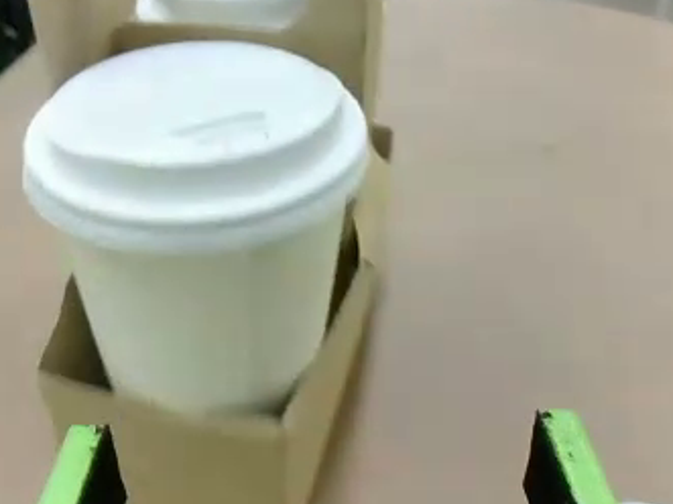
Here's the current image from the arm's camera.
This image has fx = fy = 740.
- the box located at column 224, row 484–the white lid located at column 196, row 147 distance (inches): 4.8
- grip width for the white lid located at column 196, row 147 (inches): 3.3
- foreground pick, the box vs the white lid located at column 196, row 147: white lid
